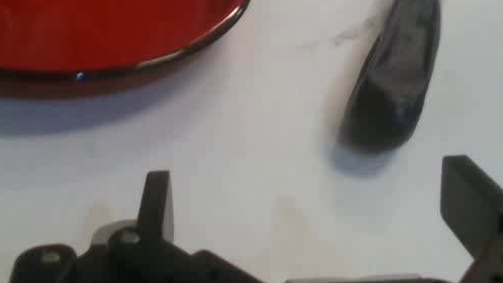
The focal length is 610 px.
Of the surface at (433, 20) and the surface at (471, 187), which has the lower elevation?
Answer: It's the surface at (433, 20).
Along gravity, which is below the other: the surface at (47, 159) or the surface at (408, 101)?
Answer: It's the surface at (47, 159).
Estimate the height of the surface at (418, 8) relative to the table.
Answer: It's 37 mm up.
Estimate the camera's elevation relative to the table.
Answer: It's 239 mm up.
